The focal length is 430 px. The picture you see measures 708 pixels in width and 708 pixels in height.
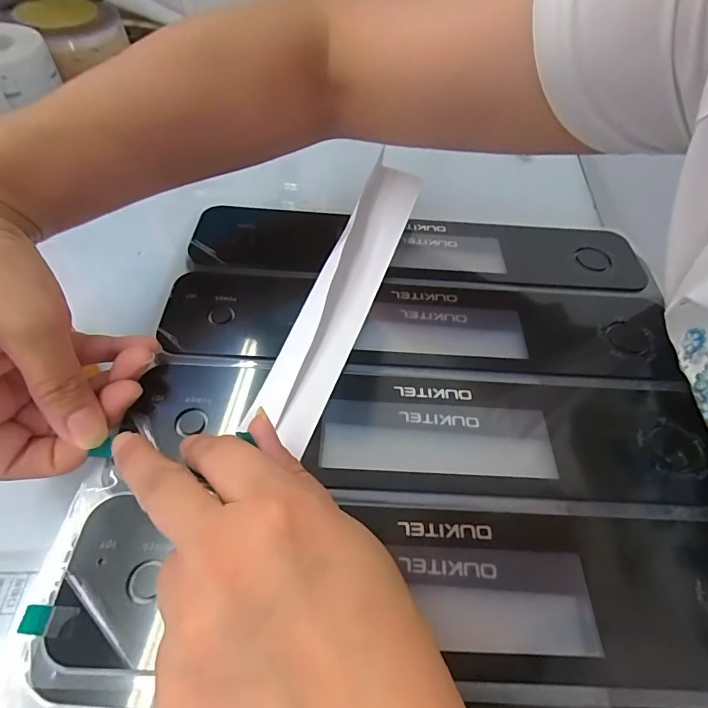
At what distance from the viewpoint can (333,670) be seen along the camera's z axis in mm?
124

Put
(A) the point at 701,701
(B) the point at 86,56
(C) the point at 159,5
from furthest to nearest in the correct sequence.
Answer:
(C) the point at 159,5 → (B) the point at 86,56 → (A) the point at 701,701

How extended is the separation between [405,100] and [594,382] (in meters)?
0.195

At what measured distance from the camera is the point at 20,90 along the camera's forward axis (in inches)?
14.99

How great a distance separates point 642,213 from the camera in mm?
519

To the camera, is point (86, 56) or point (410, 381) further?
point (86, 56)

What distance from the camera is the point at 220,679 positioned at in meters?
0.119

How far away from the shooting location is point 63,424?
0.195m

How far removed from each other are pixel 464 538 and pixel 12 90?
0.504 meters

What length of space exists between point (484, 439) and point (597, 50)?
186mm

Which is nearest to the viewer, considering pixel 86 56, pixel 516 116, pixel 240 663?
pixel 240 663

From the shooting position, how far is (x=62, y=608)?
0.168m

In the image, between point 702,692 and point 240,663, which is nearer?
point 240,663

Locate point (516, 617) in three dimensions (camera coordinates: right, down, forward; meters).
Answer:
(0.067, 0.109, 0.179)

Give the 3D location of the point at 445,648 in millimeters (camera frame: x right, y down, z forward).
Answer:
(36, 115, 169)

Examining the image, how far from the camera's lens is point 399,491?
8.10 inches

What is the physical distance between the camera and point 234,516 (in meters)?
0.140

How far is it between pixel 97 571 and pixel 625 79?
1.016ft

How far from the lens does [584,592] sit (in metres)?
0.185

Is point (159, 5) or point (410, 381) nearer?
point (410, 381)

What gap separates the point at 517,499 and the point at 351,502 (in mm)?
80

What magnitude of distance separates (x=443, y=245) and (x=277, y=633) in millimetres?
259

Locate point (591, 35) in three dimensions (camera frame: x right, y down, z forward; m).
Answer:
(0.103, -0.139, 0.188)
